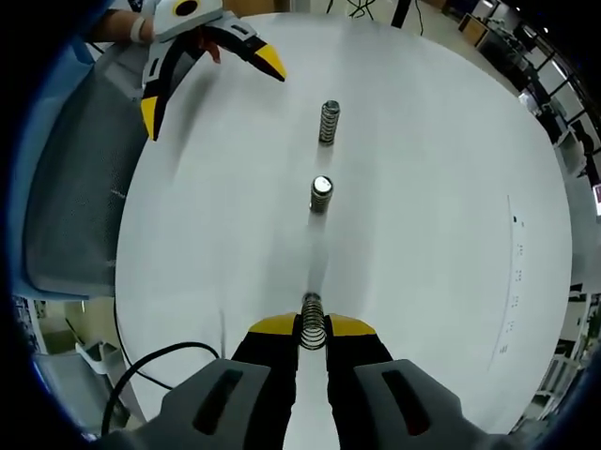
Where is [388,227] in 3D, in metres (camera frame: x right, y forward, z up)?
(0.077, 0.183, 0.001)

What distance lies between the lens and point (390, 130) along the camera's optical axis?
201mm

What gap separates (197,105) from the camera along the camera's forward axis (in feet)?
0.674

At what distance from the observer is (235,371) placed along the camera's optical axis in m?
0.051

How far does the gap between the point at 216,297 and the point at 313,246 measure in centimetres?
10.7

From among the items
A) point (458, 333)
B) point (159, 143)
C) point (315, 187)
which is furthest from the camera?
point (159, 143)

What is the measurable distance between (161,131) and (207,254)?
0.199 metres

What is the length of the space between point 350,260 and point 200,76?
35.6 centimetres

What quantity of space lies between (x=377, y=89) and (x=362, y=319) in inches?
11.16

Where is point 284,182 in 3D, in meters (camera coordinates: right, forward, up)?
(-0.024, 0.188, 0.045)

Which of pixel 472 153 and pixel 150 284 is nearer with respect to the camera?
pixel 150 284

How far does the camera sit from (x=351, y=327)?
90 millimetres

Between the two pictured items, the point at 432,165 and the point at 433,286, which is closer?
the point at 433,286

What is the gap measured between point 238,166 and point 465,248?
0.893 ft

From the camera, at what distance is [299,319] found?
0.105 metres

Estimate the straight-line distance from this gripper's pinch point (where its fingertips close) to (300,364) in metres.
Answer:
0.079

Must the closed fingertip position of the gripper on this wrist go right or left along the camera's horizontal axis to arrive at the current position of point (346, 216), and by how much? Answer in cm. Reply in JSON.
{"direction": "right", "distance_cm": 3.1}

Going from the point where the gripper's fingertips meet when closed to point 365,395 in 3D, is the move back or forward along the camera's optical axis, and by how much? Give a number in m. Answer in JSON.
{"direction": "back", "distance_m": 0.083}

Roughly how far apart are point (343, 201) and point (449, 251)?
0.437 feet

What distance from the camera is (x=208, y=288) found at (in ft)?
0.561

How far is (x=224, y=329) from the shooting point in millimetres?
165

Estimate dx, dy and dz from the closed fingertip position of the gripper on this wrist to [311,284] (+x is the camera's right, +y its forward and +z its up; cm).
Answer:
(-0.2, 4.8, 1.2)

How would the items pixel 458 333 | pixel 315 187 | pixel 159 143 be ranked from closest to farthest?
pixel 315 187
pixel 458 333
pixel 159 143

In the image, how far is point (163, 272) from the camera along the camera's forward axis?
0.172m

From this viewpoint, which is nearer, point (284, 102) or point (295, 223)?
point (295, 223)

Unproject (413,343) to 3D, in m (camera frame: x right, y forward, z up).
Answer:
(0.111, 0.164, -0.122)

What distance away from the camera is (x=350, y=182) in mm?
189
